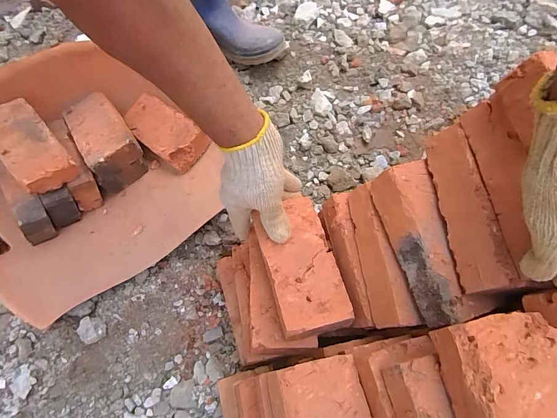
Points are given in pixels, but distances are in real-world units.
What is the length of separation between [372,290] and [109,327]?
1.354ft

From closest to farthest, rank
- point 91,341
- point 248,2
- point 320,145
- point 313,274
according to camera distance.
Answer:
1. point 313,274
2. point 91,341
3. point 320,145
4. point 248,2

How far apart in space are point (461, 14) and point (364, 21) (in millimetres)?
251

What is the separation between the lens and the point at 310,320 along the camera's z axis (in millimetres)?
368

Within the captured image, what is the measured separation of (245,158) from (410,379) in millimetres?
236

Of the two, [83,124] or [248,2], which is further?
[248,2]

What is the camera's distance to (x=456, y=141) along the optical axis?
1.092 ft

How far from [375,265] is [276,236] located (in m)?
0.114

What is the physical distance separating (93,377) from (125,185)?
30.8 cm

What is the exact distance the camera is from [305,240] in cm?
41.6

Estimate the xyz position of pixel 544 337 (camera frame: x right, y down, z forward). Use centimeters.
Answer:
(18.5, 8.9, 24.2)

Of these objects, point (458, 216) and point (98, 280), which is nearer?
point (458, 216)

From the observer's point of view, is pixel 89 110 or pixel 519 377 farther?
pixel 89 110

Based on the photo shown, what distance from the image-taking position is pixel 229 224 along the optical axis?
1.998 ft

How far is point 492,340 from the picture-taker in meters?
0.238

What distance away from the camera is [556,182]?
0.219 metres

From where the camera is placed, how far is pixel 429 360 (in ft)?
0.898

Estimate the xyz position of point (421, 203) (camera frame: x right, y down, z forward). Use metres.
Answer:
(0.139, -0.005, 0.339)

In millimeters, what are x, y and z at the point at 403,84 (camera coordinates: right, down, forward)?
(268, -268, 747)

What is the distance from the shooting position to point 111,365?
522mm

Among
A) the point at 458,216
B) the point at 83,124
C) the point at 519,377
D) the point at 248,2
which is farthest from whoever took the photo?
the point at 248,2

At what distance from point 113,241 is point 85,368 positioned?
19.4cm

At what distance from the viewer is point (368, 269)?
385 millimetres
